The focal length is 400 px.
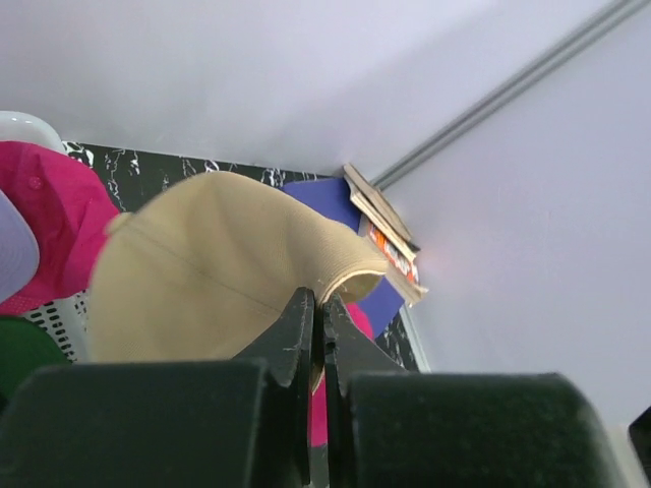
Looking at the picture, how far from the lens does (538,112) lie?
747 millimetres

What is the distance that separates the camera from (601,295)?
2.259ft

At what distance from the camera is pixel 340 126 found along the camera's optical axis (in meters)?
0.751

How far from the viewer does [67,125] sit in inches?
21.51

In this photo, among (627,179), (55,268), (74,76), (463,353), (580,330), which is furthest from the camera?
(463,353)

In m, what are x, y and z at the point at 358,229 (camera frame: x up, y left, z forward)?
(0.039, -0.066, 0.838)

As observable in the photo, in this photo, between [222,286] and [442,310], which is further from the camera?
[442,310]

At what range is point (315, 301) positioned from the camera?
0.138m

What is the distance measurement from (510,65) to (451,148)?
20.8 cm

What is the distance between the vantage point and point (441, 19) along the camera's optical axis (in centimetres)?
56.2

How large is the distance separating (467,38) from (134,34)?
0.478 metres

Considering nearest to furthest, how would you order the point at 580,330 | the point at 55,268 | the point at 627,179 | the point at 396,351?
1. the point at 396,351
2. the point at 55,268
3. the point at 627,179
4. the point at 580,330

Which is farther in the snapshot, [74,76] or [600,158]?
[600,158]

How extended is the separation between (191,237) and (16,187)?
35.9 cm

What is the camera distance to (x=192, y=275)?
196 mm

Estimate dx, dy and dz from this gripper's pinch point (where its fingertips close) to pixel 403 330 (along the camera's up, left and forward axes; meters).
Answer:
(-0.164, -0.170, 0.725)

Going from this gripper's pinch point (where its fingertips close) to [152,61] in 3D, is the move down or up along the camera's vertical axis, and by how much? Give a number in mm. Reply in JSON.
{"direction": "up", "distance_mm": 250}

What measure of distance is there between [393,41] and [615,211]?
18.61 inches

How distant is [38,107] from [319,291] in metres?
0.551

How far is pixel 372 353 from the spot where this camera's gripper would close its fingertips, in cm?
6.4

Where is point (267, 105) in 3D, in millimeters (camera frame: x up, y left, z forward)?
(226, 95, 628)

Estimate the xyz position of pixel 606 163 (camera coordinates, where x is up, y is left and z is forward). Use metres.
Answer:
(0.146, -0.481, 0.675)

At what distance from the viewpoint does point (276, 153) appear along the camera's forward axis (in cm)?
77.1

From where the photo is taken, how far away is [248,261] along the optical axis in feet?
0.617

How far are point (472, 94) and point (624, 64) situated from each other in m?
0.240

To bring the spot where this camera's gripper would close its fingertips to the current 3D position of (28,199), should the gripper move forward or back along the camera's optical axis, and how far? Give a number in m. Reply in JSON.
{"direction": "forward", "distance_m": 0.282}

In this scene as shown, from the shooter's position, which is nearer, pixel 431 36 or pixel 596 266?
pixel 431 36
